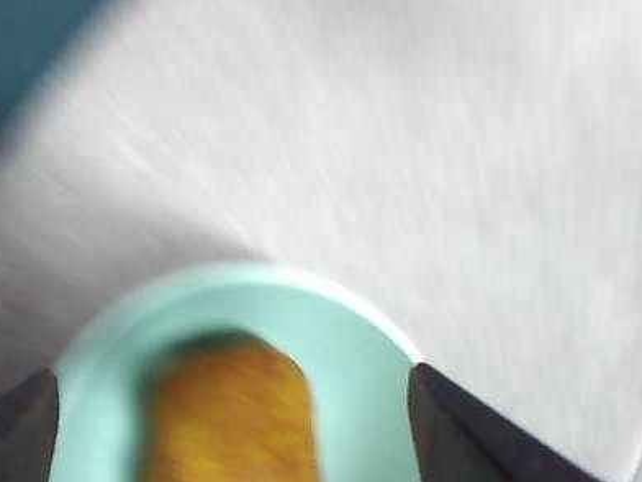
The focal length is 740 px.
By how much should the gripper move forward to bring its tips level with the golden oval fruit? Answer: 0.060 meters
Sideways and up-down adjustment to point the claw at the golden oval fruit? Answer: left by 0.002 meters and down by 0.064 meters
